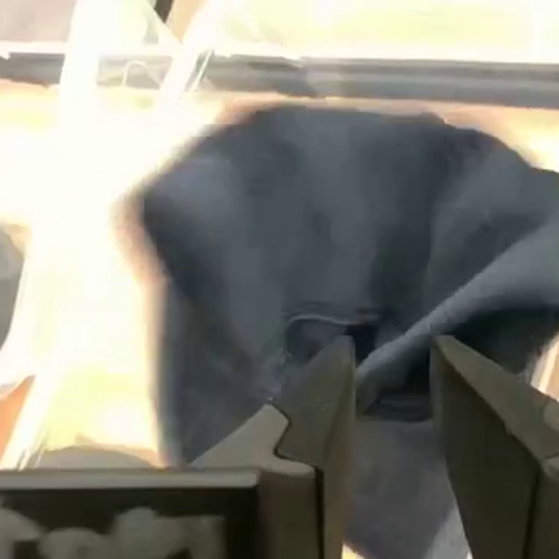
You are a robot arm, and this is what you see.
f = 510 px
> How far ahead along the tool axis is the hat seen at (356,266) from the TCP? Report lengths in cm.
12.3 centimeters
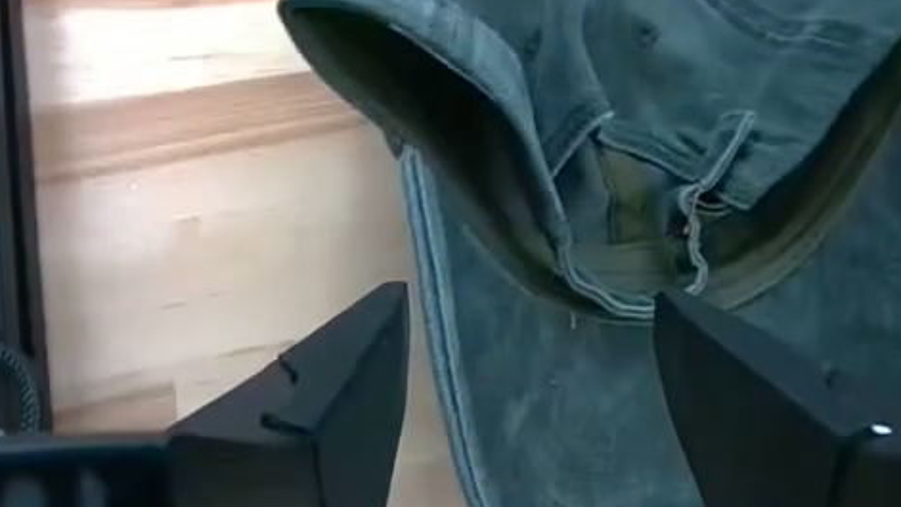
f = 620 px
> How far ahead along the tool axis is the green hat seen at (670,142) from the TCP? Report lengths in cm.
11.9 centimeters
